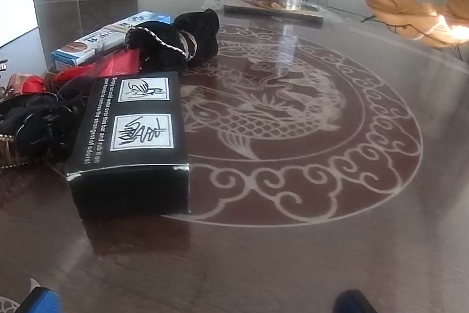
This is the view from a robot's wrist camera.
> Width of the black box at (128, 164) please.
Around 0.055 m
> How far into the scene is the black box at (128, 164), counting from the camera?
Around 0.143 m
